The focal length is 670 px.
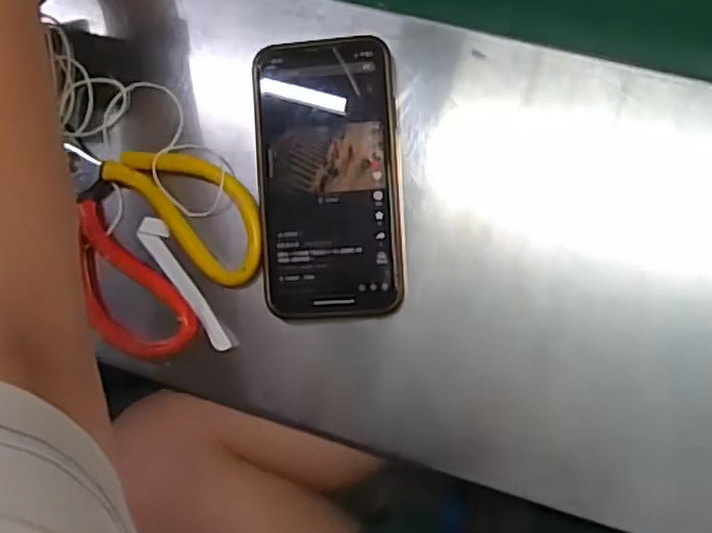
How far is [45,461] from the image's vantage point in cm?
20.5

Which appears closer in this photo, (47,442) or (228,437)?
(47,442)

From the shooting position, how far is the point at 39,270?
9.93 inches

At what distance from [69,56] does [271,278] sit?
0.188m

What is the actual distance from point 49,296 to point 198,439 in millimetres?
208

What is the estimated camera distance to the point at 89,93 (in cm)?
40.8

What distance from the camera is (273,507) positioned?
1.469 ft

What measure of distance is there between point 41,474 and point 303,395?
27.9cm

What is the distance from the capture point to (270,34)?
37.9 centimetres

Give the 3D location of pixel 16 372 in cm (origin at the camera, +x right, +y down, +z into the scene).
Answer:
(-11.5, 3.6, 22.6)

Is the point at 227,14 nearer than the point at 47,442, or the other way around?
the point at 47,442

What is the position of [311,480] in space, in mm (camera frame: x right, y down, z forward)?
(-31, 148, 462)

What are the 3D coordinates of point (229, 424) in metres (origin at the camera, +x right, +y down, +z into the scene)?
(-0.084, 0.105, 0.444)

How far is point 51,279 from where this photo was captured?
0.255 m

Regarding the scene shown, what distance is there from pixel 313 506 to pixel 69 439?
0.270m

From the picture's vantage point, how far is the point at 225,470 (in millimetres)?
437

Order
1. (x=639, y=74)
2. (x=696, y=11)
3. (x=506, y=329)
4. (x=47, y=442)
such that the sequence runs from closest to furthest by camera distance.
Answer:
(x=47, y=442) → (x=639, y=74) → (x=696, y=11) → (x=506, y=329)

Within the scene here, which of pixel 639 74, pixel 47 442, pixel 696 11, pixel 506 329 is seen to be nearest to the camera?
pixel 47 442

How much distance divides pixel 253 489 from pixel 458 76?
29.3cm

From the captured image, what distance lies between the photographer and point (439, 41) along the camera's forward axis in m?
0.379

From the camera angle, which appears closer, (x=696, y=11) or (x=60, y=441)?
(x=60, y=441)

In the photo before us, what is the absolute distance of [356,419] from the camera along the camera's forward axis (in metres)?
0.479

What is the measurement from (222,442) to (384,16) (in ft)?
0.934
